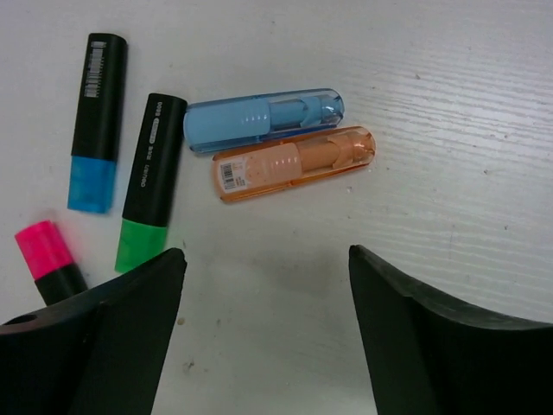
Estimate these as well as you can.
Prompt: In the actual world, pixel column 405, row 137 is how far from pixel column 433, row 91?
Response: About 0.026 meters, straight-line.

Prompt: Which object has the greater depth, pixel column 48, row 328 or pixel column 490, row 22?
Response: Pixel column 490, row 22 is the more distant one.

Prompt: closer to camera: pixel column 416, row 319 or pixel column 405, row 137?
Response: Pixel column 416, row 319 is the nearer one.

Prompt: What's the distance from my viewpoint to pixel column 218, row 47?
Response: That's 0.190 meters.

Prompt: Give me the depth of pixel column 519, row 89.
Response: Estimated at 0.156 meters.

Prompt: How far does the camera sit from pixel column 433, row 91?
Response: 0.165 meters, roughly.

